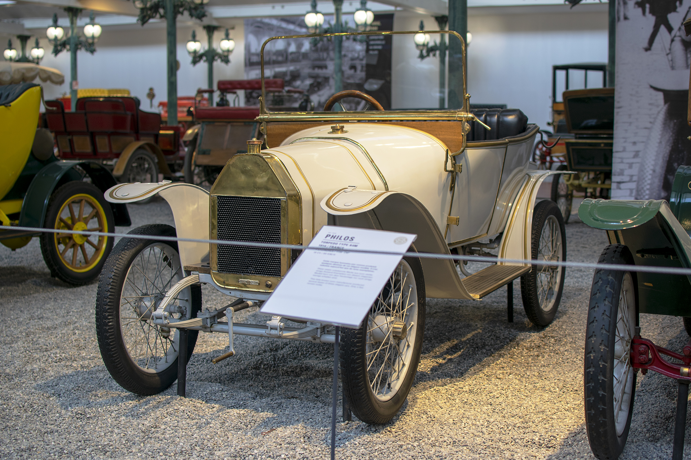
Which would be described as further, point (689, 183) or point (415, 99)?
point (415, 99)

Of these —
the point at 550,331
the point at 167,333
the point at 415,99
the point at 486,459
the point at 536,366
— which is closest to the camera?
the point at 486,459

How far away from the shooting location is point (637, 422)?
7.30 feet

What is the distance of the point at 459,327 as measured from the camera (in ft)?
11.5

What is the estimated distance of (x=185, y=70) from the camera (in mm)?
19234

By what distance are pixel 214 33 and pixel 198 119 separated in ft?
36.8

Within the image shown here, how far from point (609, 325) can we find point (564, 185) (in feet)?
20.2

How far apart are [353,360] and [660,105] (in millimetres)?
4887

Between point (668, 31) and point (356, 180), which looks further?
point (668, 31)

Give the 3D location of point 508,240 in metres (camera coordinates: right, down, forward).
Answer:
(0.89, 0.06, 3.26)

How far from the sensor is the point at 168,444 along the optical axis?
6.87ft

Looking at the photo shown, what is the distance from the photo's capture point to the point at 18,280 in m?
4.71

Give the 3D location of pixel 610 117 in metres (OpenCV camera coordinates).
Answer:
(3.00, -1.27, 6.74)

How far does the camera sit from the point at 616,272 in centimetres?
181

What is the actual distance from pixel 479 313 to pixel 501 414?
4.94ft

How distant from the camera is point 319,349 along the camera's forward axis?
3.14 m

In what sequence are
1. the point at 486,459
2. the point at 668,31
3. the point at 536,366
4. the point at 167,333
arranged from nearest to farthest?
the point at 486,459, the point at 167,333, the point at 536,366, the point at 668,31

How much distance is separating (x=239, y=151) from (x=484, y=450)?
642cm

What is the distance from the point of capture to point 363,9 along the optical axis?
42.1ft

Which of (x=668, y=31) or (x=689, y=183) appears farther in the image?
(x=668, y=31)

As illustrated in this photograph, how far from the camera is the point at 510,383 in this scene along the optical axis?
8.72 feet

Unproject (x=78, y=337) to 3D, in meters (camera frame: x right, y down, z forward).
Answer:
(-1.51, 0.61, 3.36)

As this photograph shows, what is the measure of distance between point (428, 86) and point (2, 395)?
13.1 metres
